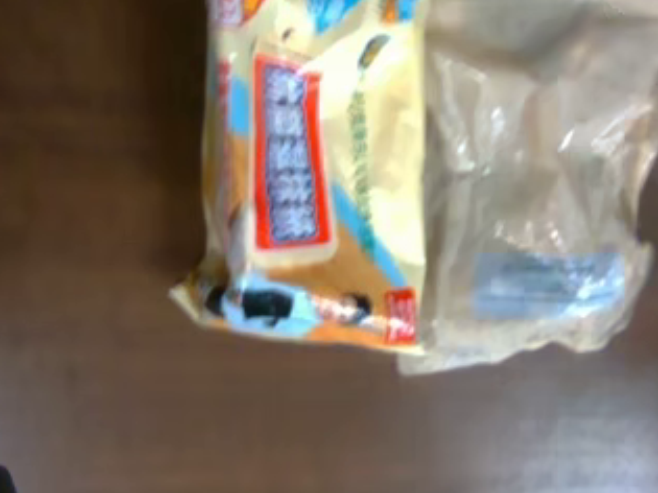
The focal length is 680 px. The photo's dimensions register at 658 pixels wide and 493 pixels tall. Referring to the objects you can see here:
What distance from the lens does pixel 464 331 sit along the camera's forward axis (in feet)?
1.166

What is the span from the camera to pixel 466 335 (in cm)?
35.6

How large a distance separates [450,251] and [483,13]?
120mm

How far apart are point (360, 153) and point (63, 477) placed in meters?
0.236

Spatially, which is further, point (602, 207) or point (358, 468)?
point (358, 468)

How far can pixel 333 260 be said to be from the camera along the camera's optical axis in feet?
1.052

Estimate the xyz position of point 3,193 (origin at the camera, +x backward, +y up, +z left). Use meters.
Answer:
(-0.342, 0.026, 0.160)

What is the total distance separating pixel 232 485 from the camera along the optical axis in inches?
15.03

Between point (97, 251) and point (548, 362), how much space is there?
25.8cm

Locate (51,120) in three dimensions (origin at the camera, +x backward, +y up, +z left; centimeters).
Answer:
(-33.8, 6.1, 13.5)

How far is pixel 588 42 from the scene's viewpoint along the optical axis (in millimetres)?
325

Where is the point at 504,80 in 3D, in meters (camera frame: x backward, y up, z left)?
(-0.324, 0.080, -0.085)

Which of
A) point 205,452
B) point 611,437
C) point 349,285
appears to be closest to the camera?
point 349,285

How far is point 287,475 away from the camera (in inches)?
15.11

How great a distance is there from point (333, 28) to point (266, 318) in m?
0.133

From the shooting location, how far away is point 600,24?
327 mm

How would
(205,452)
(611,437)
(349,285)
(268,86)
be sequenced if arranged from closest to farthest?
(268,86) → (349,285) → (205,452) → (611,437)

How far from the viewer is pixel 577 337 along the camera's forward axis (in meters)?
0.365

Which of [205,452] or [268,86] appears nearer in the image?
[268,86]

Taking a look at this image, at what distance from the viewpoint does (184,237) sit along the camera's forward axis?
0.355 meters

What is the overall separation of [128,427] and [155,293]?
3.00 inches

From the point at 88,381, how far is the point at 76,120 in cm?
13.5
